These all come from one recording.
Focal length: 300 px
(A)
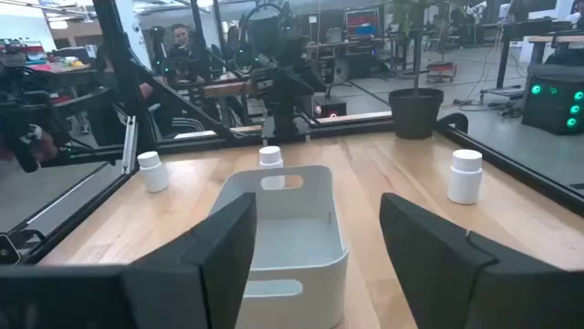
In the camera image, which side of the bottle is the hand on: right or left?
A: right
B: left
B
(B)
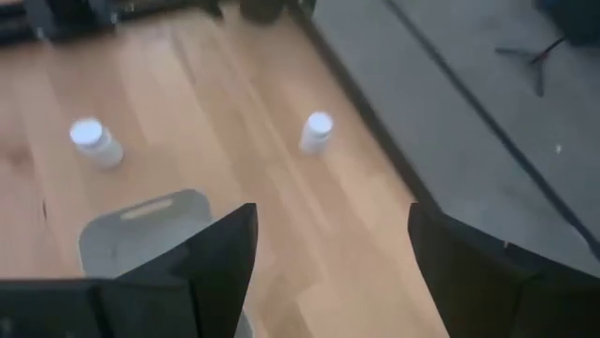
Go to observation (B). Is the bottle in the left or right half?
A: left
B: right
A
